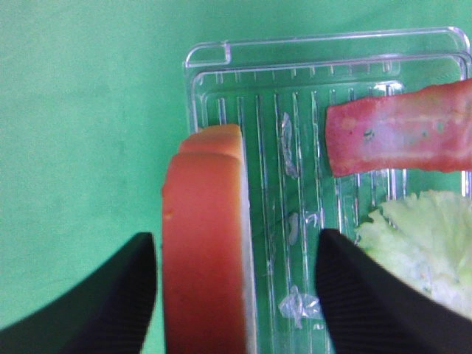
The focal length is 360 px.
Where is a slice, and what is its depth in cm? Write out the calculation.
Position in the image: (420, 129)
Endpoints: (397, 95), (404, 167)
Size in the image = √((404 - 397)² + (167 - 95)²) = 72 px
Physical size ≈ 4.2 cm
Depth = focal length × physical size / size in the image = 360 × 4.2 / 72 = 21.0 cm
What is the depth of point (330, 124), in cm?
21.4
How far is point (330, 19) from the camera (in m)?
0.21
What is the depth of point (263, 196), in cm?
21.8
